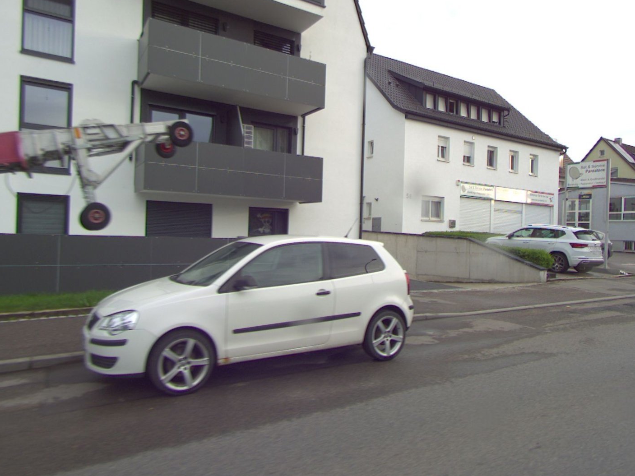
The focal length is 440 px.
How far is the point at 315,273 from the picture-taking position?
16.5 feet

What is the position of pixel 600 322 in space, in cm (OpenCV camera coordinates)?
(496, 142, 780)

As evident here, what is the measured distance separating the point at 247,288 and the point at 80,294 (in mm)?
4871

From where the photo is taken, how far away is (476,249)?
15.5 meters

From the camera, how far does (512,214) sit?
28.7 metres

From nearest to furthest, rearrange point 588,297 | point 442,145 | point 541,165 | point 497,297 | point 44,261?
point 44,261
point 497,297
point 588,297
point 442,145
point 541,165

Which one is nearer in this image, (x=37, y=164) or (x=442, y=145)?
(x=37, y=164)

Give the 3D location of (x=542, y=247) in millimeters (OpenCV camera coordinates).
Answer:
(7125, 294, 14068)

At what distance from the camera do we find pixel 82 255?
853 centimetres

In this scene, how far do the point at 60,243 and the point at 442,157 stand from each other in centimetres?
2126

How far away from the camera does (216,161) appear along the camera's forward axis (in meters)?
11.9

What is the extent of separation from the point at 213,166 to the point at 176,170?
3.24ft

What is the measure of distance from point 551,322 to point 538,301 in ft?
7.61

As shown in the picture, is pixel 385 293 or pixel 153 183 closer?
pixel 385 293

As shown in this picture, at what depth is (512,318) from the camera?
8.00 meters

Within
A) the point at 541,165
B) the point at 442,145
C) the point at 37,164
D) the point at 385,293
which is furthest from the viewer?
the point at 541,165

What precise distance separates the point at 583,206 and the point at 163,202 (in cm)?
3261

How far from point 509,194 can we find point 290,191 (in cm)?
2006

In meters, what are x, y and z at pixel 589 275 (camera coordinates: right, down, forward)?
(8.89, 1.18, 14.51)

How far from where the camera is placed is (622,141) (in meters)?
54.6

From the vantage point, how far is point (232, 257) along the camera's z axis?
4537 mm

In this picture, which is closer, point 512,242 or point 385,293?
point 385,293

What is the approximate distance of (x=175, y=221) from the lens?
516 inches
